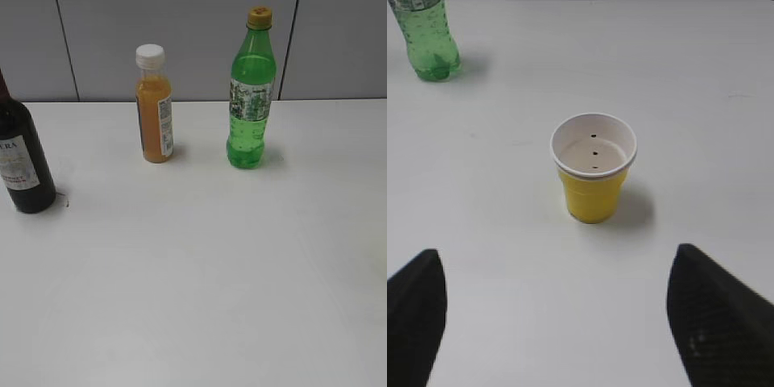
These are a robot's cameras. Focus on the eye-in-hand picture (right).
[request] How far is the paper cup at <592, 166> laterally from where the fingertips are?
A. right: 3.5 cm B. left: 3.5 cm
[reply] A. right: 3.5 cm
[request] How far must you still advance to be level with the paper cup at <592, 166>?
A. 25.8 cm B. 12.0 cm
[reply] A. 25.8 cm
